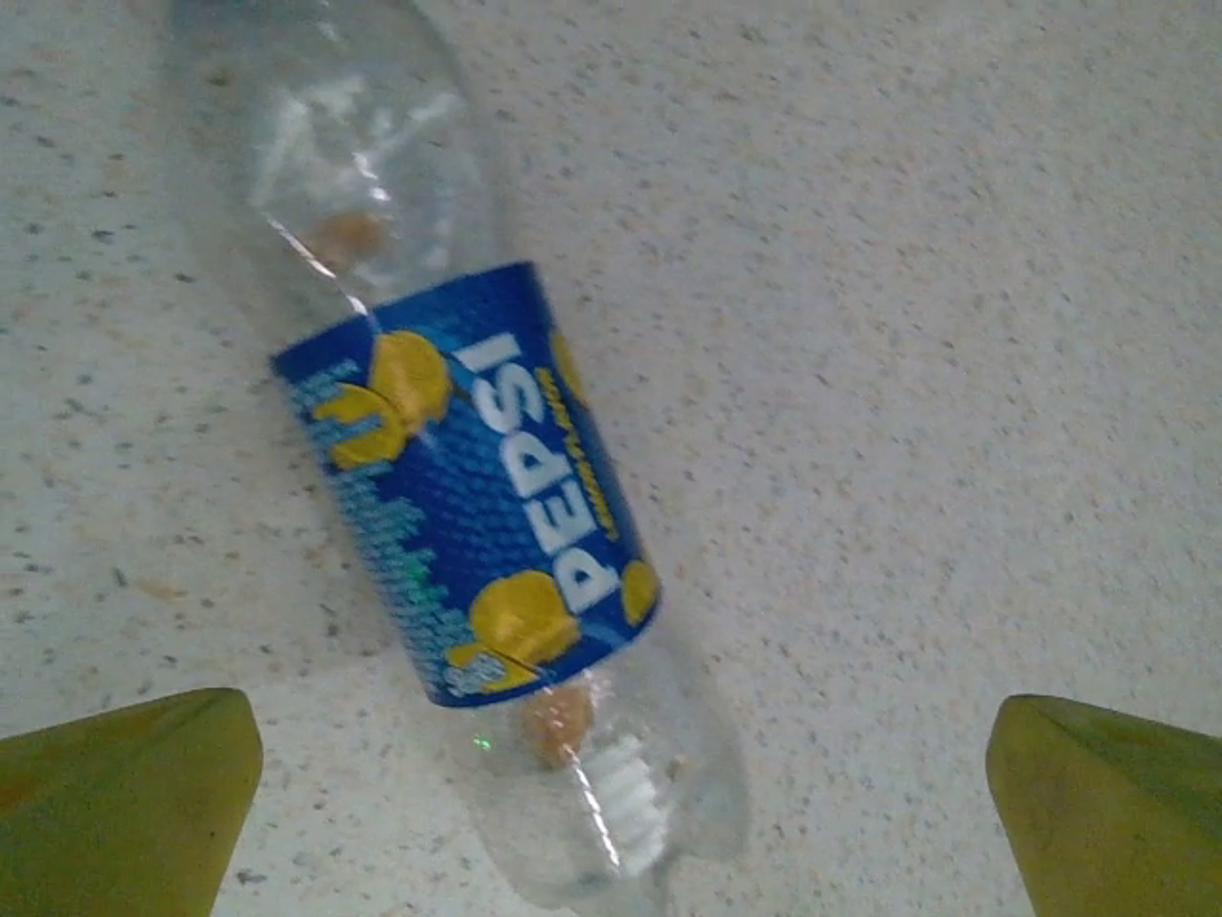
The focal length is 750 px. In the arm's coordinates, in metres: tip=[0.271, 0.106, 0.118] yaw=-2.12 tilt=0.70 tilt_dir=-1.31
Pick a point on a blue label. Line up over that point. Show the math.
Blue label: at (487, 516)
Where the gripper would land: (476, 640)
Error right in the image ≈ 0.001 m
Error up in the image ≈ 0.024 m
Image right, in the arm's axes = (cos(yaw), sin(yaw)) = (cos(-2.12), sin(-2.12)) = (-0.522, -0.853)
Image up, in the arm's axes = (-sin(yaw), cos(yaw)) = (0.853, -0.522)
Move = error right × image right + error up × image up = 0.001 × (-0.522, -0.853) + 0.024 × (0.853, -0.522) = (0.020, -0.013) m
New position = tip + move = (0.271, 0.106) + (0.020, -0.013) = (0.291, 0.093) m
Distance to move = √(0.020² + (-0.013)²) = 0.024 m
Already lined up (within 0.02 m)? 0.024 ≥ 0.02, so no
